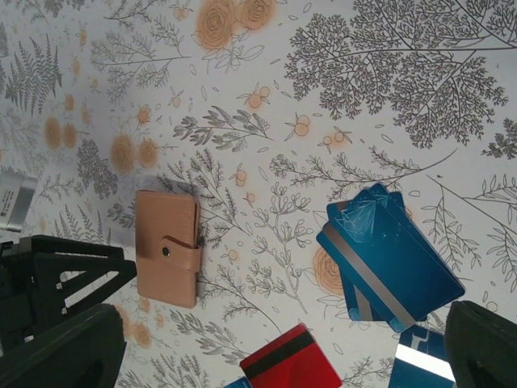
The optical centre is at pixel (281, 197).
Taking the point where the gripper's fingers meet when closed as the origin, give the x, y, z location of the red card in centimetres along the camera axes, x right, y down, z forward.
(0.6, 10.2, 18.5)

